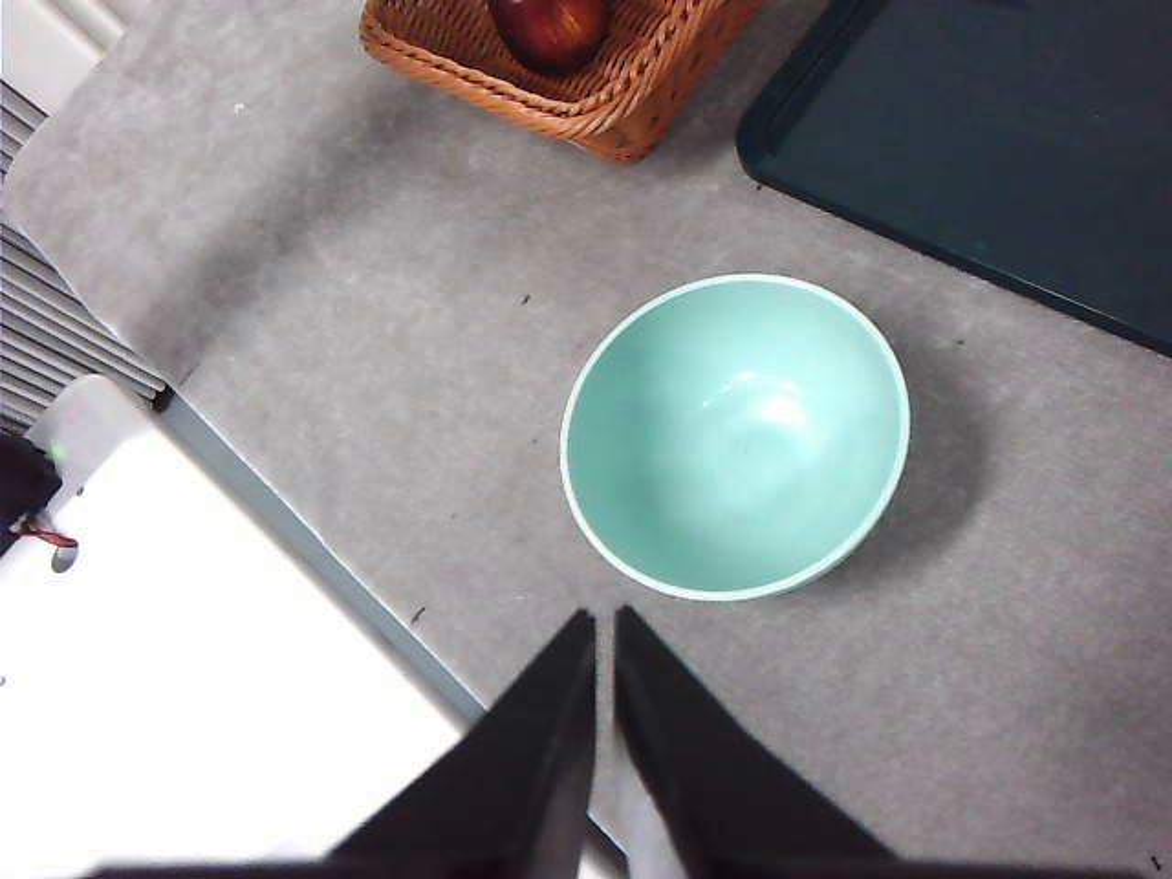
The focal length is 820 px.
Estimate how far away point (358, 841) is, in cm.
6.9
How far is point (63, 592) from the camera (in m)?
0.44
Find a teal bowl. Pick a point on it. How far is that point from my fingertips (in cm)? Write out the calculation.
Where the fingertips would meet: pixel (607, 635), depth ~ 12.3 cm
Teal bowl: pixel (735, 436), depth ~ 33.5 cm
Ahead = object depth - fingertip depth = 33.5 - 12.3 = 21.2 cm
Right of the fingertips ~ 5.4 cm
Down from the fingertips ~ -3.0 cm
Distance = sqrt(ahead**2 + right**2 + down**2) = sqrt(21.2**2 + 5.4**2 + (-3.0)**2) = 22.1 cm
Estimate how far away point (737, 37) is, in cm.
41.9
